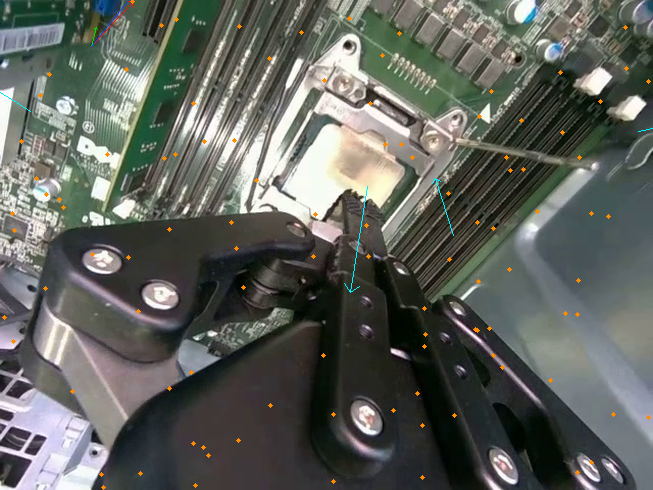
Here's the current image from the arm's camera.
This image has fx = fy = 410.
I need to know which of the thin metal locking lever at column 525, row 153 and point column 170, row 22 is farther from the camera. the thin metal locking lever at column 525, row 153
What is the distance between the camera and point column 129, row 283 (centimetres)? 6.8 centimeters
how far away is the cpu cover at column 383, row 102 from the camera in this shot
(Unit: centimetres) 16.9 centimeters
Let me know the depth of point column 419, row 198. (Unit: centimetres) 19.5 centimeters
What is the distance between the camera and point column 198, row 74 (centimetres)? 16.4 centimeters
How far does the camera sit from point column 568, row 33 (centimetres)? 15.8 centimeters
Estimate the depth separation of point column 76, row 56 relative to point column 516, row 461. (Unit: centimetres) 9.6 centimeters
